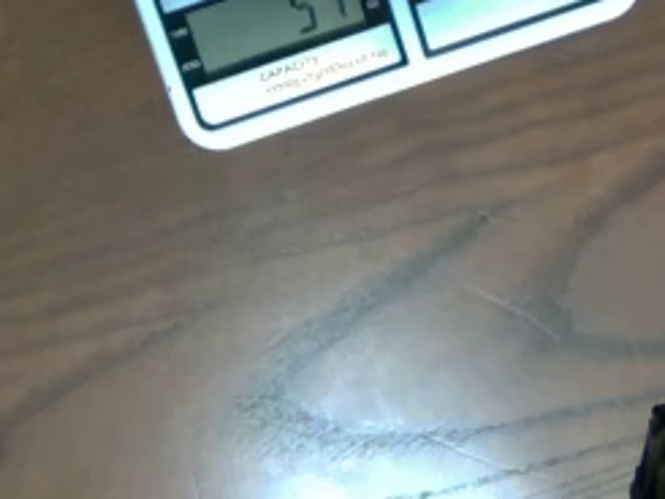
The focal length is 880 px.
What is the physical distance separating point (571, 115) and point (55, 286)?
0.178 metres

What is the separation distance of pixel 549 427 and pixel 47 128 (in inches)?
7.59

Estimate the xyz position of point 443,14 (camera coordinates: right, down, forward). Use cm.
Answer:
(3.4, -7.2, 26.6)

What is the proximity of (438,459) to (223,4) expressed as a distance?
6.45 inches

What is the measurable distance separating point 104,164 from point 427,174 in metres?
0.106

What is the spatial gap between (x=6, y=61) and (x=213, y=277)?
0.098 m

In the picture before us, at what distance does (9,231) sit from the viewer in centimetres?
28.7

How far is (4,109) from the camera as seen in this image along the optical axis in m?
0.283

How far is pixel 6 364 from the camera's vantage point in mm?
293

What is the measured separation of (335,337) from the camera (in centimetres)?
29.5

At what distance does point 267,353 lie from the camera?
295 mm

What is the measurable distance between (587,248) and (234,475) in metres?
0.139

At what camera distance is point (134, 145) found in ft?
0.936

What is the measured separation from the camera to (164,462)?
298 mm

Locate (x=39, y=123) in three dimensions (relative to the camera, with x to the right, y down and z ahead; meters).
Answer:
(-0.096, -0.042, 0.283)

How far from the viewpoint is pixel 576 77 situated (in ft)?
0.941

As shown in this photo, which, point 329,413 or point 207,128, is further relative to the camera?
point 329,413

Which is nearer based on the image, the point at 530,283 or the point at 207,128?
the point at 207,128

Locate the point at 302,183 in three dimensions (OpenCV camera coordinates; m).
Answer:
(-0.010, -0.022, 0.288)

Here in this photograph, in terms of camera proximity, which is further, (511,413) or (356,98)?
(511,413)

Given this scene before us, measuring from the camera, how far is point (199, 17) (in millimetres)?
261
